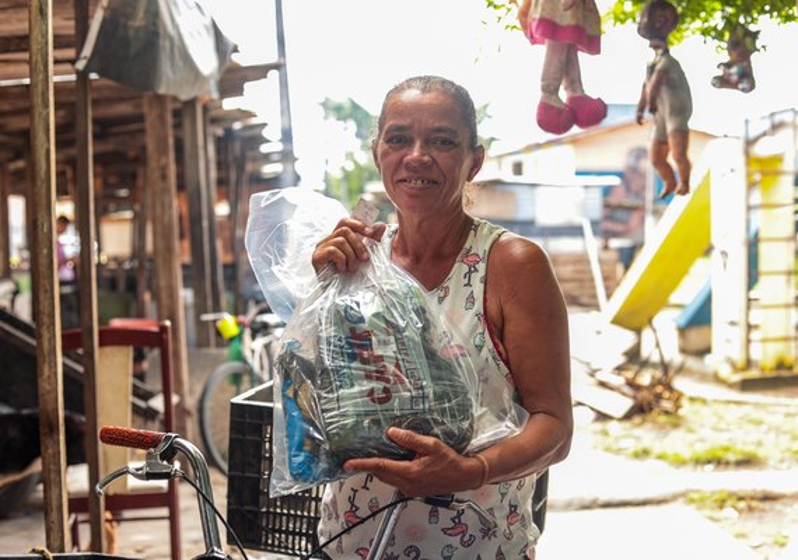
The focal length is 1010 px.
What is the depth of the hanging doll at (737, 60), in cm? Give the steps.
Endpoints: (743, 25), (718, 89)
Real span ≈ 23.6 cm
Span in the image = √((743 − 718)² + (89 − 25)²) = 69 px
Distance = focal length × real span ÷ span in the image = 1010 × 23.6 ÷ 69 = 345.4 cm
